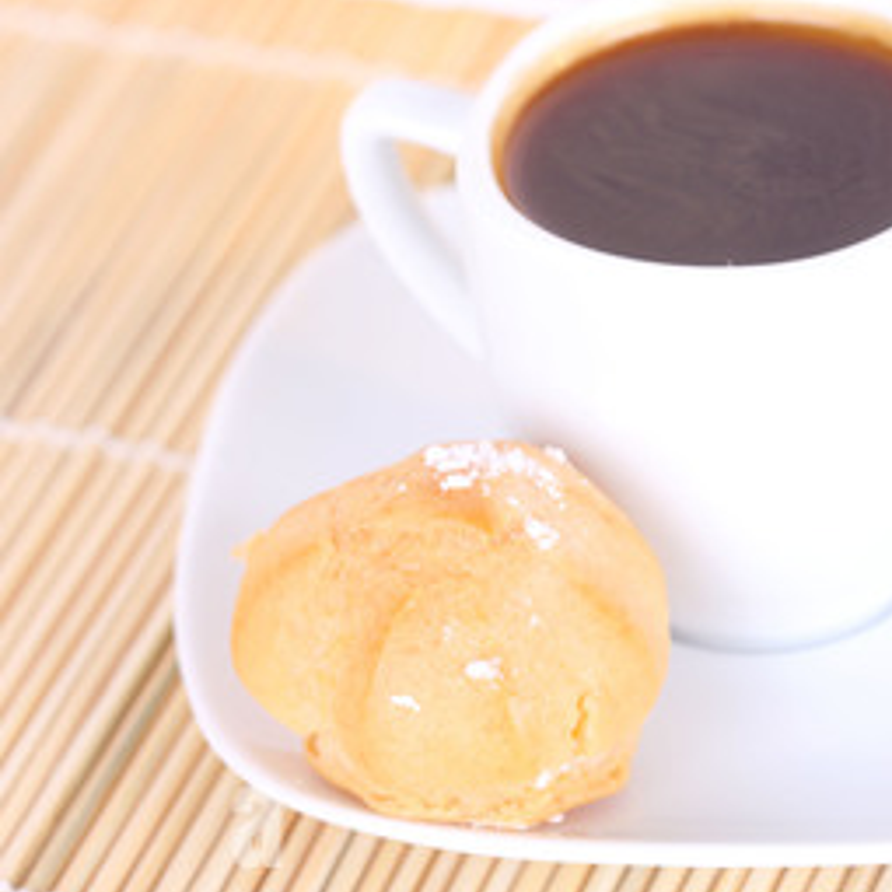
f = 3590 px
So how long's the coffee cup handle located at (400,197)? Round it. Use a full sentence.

The true length of the coffee cup handle located at (400,197), not its pixel size, is 3 cm.

